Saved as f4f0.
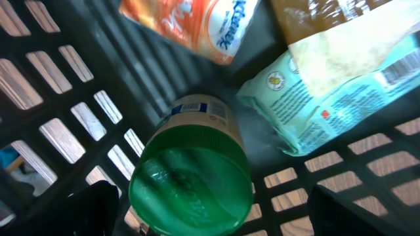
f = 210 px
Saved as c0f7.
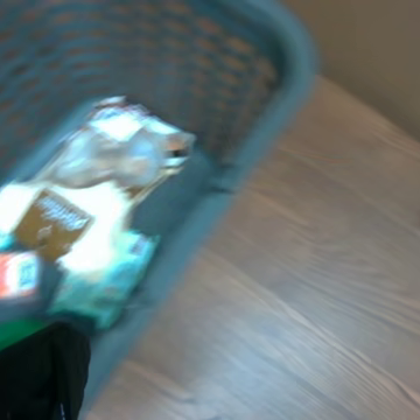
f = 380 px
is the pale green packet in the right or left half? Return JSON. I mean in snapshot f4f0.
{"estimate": "right"}
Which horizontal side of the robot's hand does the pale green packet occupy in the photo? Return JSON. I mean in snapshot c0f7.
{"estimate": "left"}
